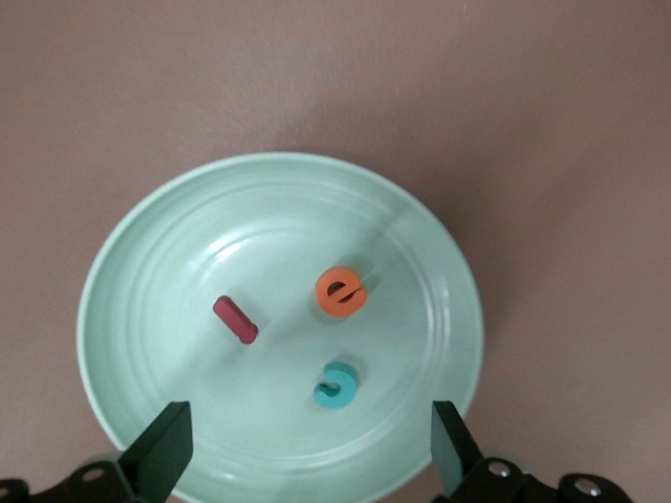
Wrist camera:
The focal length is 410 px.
Tell me how to nudge the arm so it's aiming right at the round pale green plate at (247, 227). Give it in cm. Reply in plain English.
=> The horizontal and vertical correction to target the round pale green plate is 3.5 centimeters left and 7.3 centimeters up.
What's the approach-axis offset to the round pale green plate from the fingertips (cm)? Reply in plain English.
=> The approach depth from the fingertips to the round pale green plate is about 4.3 centimeters.
